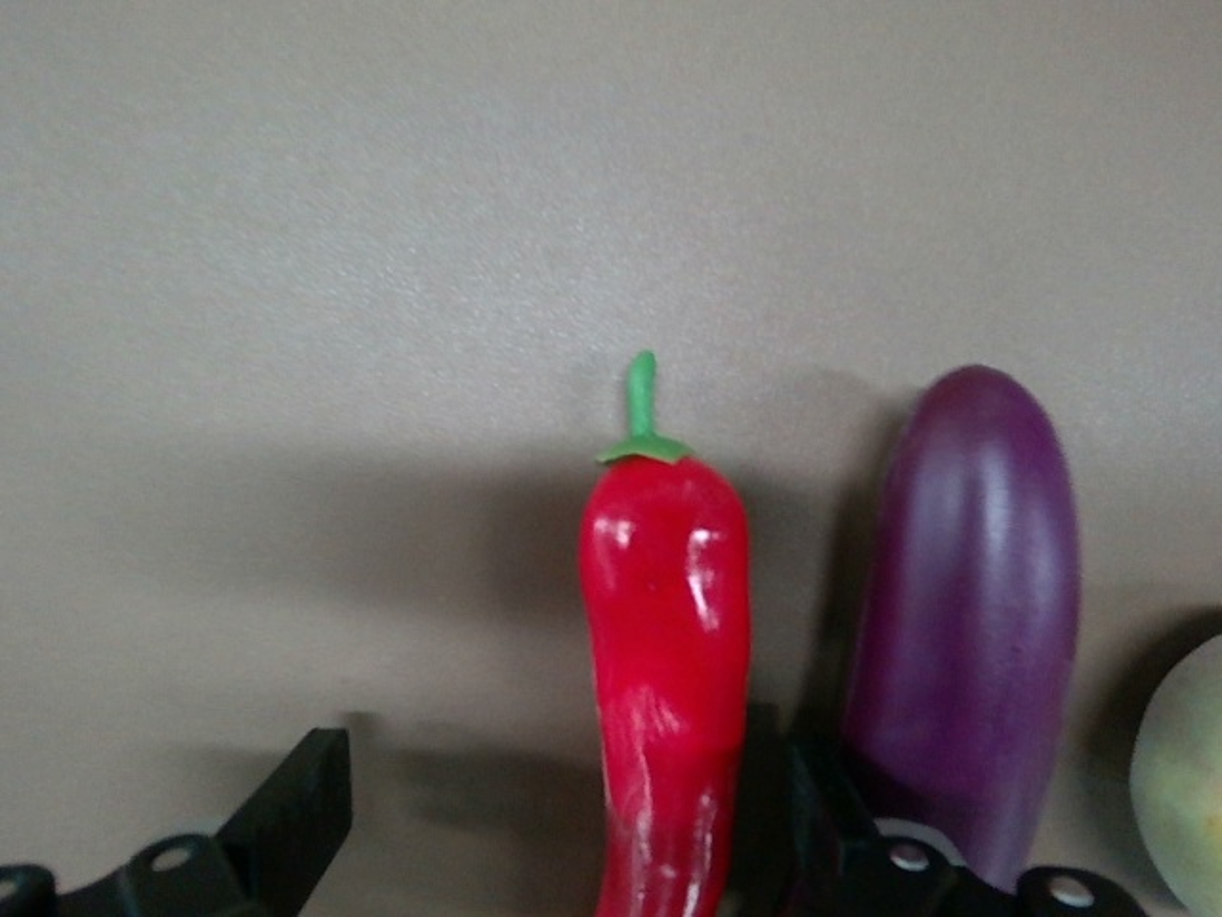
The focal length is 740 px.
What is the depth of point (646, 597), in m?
0.133
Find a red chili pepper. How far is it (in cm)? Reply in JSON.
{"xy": [663, 526], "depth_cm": 13.3}
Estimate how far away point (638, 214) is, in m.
0.152
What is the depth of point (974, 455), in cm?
12.5
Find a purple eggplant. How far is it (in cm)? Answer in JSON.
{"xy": [969, 616], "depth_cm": 12.4}
